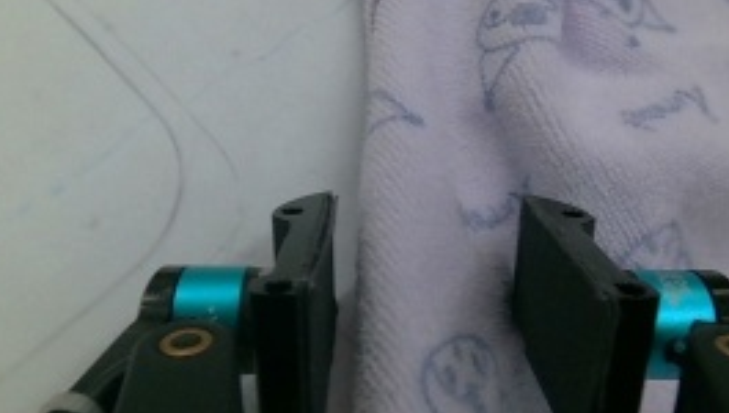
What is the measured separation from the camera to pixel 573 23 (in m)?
0.147

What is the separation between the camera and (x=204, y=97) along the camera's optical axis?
0.430 ft

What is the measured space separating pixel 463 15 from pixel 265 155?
5.8 centimetres

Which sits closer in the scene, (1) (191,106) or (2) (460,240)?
(2) (460,240)

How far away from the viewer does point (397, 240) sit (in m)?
0.097

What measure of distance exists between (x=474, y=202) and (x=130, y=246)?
2.57 inches

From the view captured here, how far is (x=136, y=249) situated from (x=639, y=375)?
0.087m

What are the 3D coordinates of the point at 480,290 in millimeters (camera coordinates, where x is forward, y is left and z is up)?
(99, -19, -14)

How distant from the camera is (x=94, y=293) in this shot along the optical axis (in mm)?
107

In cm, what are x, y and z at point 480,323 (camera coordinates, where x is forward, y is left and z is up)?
(9.6, -1.9, -1.9)

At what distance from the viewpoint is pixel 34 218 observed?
11.3 centimetres

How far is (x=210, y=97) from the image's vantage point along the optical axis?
131mm

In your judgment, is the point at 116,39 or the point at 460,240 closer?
the point at 460,240

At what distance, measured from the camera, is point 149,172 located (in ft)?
0.395

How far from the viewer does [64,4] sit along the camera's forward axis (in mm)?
140

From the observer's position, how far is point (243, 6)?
14.5cm

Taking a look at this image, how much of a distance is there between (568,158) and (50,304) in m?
0.099

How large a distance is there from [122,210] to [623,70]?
0.115 meters

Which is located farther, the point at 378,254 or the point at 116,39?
the point at 116,39

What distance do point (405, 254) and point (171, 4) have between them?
0.090 meters

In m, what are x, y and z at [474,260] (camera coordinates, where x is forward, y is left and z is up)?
(0.102, -0.019, -0.009)
